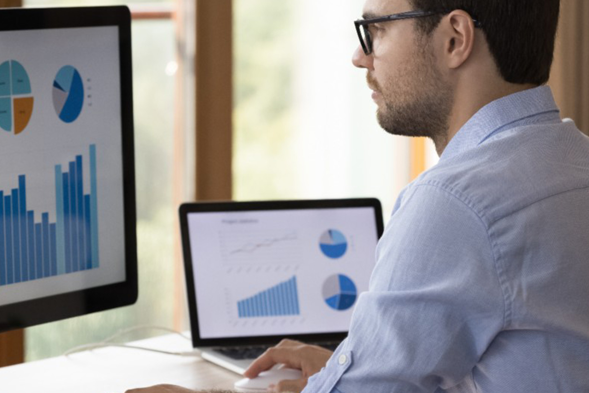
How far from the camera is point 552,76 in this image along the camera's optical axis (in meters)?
8.71

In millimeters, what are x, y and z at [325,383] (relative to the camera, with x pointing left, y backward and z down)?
(-31, -2792, 186)

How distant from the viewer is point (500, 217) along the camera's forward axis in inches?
107

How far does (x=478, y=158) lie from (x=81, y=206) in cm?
112

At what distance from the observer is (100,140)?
12.8 ft

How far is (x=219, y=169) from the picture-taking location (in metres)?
7.42

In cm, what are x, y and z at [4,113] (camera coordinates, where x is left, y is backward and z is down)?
(37, -363, -11)

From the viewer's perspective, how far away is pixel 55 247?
3.79 meters

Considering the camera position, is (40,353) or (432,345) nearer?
(432,345)

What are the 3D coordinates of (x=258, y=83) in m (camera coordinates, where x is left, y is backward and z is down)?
(0.10, -7.75, -0.31)

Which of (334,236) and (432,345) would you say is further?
(334,236)

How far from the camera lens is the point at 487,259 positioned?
2708 mm

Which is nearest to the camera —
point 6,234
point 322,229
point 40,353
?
point 6,234

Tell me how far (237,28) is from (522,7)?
4636 millimetres

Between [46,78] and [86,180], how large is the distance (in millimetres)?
186

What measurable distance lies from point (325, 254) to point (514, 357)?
5.37ft

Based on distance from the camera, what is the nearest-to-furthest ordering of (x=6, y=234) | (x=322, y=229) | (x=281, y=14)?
(x=6, y=234) < (x=322, y=229) < (x=281, y=14)

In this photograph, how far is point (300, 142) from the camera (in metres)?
8.05

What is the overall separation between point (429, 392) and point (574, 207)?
234mm

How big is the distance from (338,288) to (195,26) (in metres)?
2.94

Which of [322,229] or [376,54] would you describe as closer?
[376,54]

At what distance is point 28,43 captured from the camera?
145 inches

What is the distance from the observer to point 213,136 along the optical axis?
24.2ft
